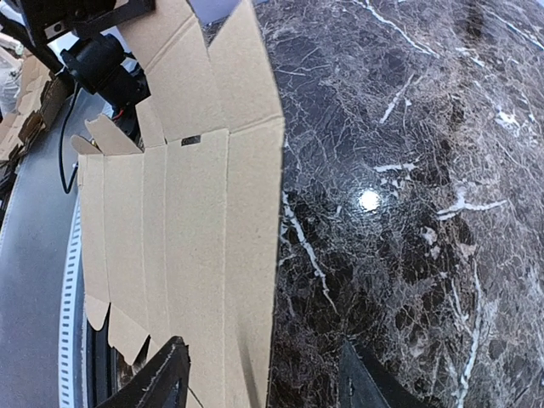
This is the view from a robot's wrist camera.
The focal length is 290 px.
Compare the depth of the surface at [319, 43] and the surface at [407, 101]; which is closer to the camera?
surface at [407, 101]
I'd like the distance from the camera to the surface at [232, 176]. [centimeters] Roughly is fine.
11
how far away is the surface at [172, 39] from the camera in this shot
[centimeters] Roughly is fine.
12
What is the distance between the camera and the surface at [275, 42] (centimeters)? Roughly is fine.
39
How far away does the surface at [228, 133] sit from the point where this was shot (centimeters)? Roughly is fine.
11
I'd like the distance from the camera to the surface at [133, 300]. [centimeters] Roughly is fine.
25
